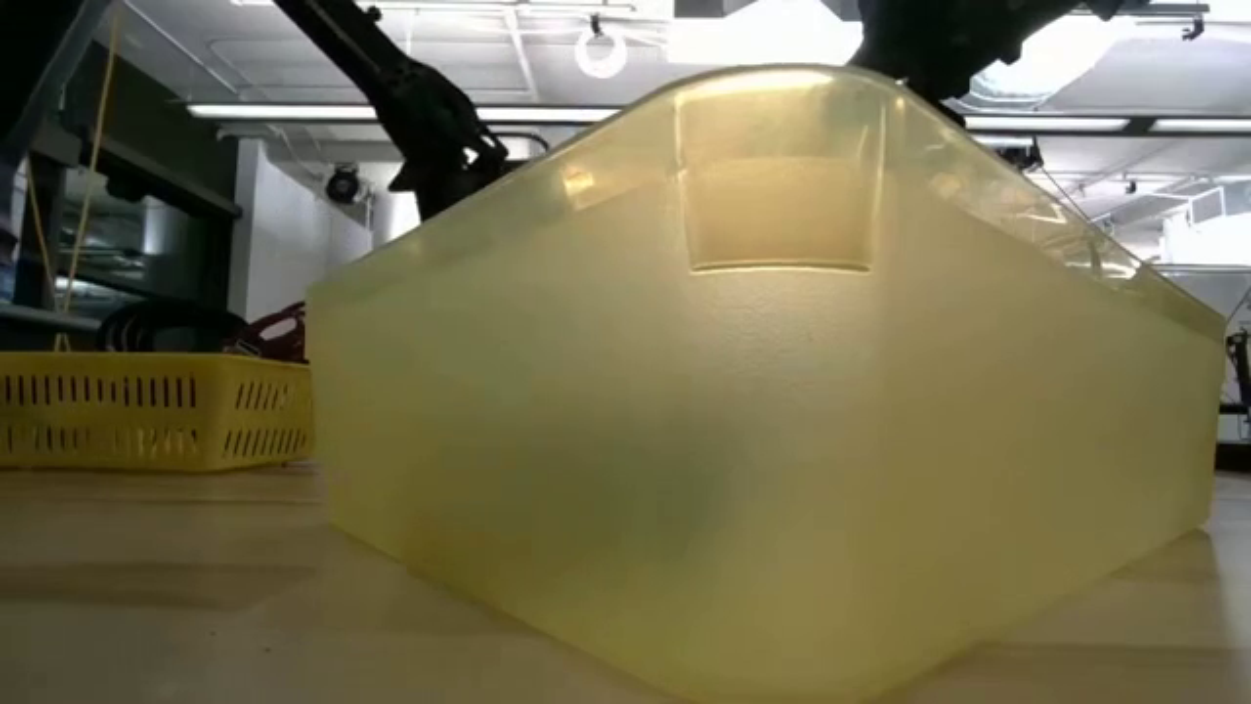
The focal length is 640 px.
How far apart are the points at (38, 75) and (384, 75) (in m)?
0.214
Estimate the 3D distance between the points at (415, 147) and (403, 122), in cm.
2.3
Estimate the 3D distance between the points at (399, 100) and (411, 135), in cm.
3.2
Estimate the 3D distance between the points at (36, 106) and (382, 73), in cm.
22.1
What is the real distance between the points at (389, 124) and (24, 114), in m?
0.232
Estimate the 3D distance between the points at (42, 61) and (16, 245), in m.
0.121
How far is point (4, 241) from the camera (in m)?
0.409
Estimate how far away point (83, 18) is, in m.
0.427
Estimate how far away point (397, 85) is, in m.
0.510
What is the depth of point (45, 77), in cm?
41.0
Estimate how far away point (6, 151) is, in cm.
40.0
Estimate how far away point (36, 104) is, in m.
0.412
